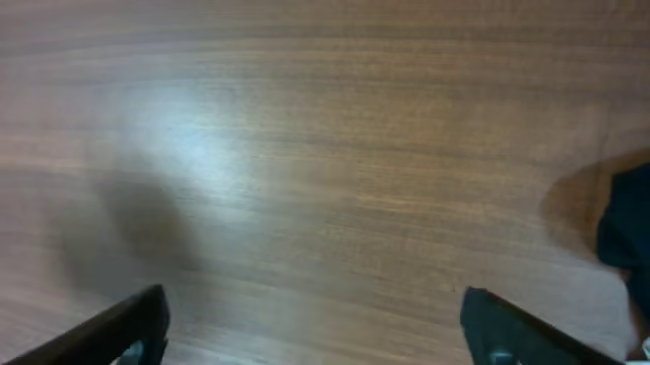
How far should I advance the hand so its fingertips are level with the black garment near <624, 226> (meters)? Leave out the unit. 0.104
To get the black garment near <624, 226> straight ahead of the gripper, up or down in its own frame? down
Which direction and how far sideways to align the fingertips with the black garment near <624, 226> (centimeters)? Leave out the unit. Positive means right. +18.9
